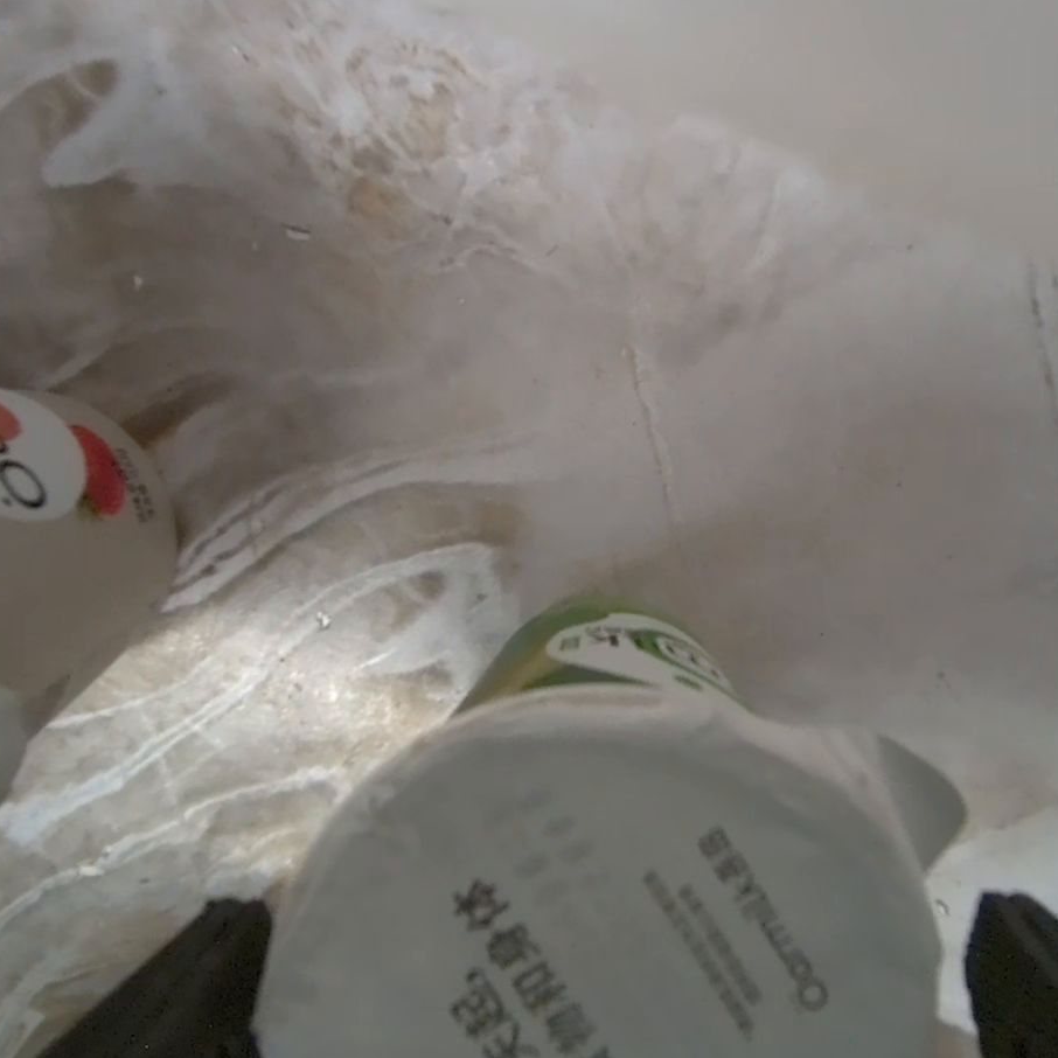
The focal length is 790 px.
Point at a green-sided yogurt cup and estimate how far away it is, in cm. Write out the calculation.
Position in the image: (587, 992)
Edge pixels: (283, 896), (926, 896)
Span in pixels = 926 − 283 = 643 px
Real span ≈ 6.6 cm
Distance from the camera = focal length × real span ÷ span in pixels = 790 × 6.6 ÷ 643 = 8.1 cm
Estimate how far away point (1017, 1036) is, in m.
0.09
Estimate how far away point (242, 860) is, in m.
0.15
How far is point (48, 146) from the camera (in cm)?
12.9
